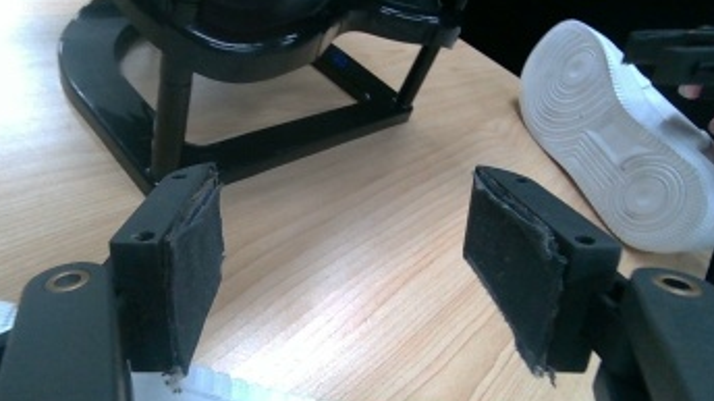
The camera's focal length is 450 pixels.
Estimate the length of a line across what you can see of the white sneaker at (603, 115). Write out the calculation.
True size ≈ 27.3 cm
Edges: (541, 40), (712, 247)
Size in the image = √((712 − 541)² + (247 − 40)²) = 268 px
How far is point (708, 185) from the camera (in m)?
0.349
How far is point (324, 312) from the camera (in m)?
0.247
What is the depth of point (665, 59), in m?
0.307
